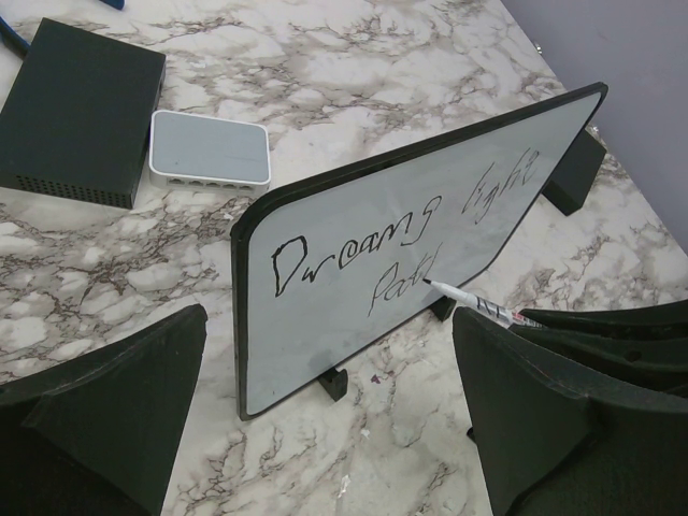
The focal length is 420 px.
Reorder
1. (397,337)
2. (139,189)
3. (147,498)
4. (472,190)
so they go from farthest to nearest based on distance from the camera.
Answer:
(397,337) > (139,189) > (472,190) > (147,498)

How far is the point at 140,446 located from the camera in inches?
4.00

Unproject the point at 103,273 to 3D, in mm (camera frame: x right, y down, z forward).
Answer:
(-187, 8, 321)

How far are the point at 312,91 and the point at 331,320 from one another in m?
0.320

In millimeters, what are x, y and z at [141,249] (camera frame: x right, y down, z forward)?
(-167, -11, 339)

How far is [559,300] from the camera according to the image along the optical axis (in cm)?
50.3

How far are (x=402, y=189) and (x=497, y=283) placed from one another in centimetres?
31.2

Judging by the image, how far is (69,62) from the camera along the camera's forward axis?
351mm

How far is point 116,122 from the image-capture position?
0.347 m

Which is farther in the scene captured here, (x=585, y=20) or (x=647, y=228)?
(x=585, y=20)

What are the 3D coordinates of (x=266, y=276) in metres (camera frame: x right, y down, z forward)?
(-0.035, 0.006, 0.182)

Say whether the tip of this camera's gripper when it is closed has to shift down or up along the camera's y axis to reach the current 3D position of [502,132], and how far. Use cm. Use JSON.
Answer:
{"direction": "up", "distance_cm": 9.0}

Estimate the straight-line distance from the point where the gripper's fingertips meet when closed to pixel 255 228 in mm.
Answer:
42

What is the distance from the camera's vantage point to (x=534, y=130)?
25.5 cm

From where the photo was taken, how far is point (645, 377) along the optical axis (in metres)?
0.235

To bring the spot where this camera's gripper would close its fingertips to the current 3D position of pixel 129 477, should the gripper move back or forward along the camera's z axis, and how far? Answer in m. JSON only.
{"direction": "back", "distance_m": 0.053}

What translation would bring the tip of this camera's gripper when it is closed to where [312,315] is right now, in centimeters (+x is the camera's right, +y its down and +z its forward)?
(-1.3, 1.1, 9.1)

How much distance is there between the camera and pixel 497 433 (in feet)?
0.353

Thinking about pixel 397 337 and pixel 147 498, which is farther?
pixel 397 337

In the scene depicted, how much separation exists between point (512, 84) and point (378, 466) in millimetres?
594

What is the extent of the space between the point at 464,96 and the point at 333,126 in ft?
0.765

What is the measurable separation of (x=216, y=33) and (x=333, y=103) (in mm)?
149

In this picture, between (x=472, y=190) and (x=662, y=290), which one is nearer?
(x=472, y=190)

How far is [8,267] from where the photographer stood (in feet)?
0.979

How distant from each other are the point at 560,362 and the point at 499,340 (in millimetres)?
18

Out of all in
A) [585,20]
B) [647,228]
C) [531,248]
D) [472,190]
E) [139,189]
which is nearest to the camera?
[472,190]

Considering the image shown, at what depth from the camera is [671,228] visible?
687 mm
